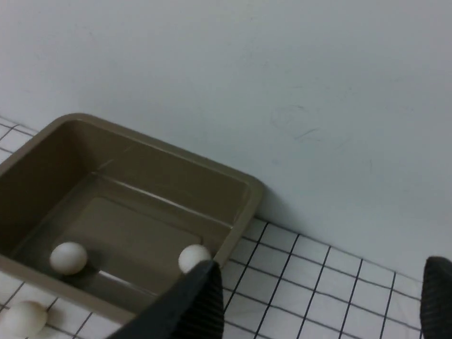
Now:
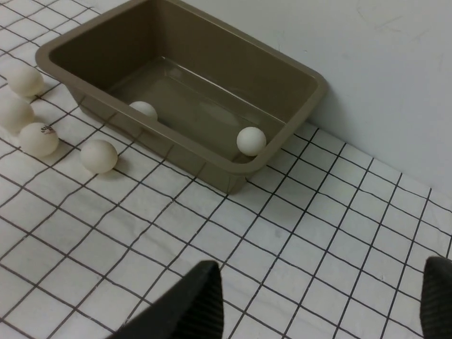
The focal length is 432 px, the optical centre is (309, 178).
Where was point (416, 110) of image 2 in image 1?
[360, 206]
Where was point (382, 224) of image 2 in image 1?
[343, 332]
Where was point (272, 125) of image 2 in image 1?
[217, 230]
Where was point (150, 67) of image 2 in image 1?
[81, 186]
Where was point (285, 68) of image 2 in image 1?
[216, 178]
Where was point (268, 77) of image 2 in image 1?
[201, 187]
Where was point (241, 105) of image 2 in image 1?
[181, 213]
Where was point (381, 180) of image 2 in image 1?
[340, 274]
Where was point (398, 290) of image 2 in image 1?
out of view
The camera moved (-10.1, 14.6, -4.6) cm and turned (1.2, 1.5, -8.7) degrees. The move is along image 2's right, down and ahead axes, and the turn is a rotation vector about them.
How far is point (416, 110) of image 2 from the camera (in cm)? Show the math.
Same point in image 1: (360, 206)
Lens distortion: small
Corrected for the turn = (360, 206) rotated by (-1.2, -1.5, 8.7) degrees = (343, 222)
Disparity in y = 222 - 110 = 112 px
Pixels from centre = 222 - 178 = 44 px
Depth = (focal length × move down - pixels from centre × move ahead) / disparity = (432 × 14.6 - 44 × (-4.6)) / 112 = (6307.2 - (-202.4)) / 112 = 6509.6 / 112 = 58.1 cm
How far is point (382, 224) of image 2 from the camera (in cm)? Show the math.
Same point in image 1: (343, 332)
Lens distortion: small
Corrected for the turn = (343, 332) rotated by (-1.2, -1.5, 8.7) degrees = (307, 345)
Disparity in y = 345 - 224 = 121 px
Pixels from centre = 345 - 178 = 167 px
Depth = (focal length × move down - pixels from centre × move ahead) / disparity = (432 × 14.6 - 167 × (-4.6)) / 121 = (6307.2 - (-768.2)) / 121 = 7075.4 / 121 = 58.5 cm
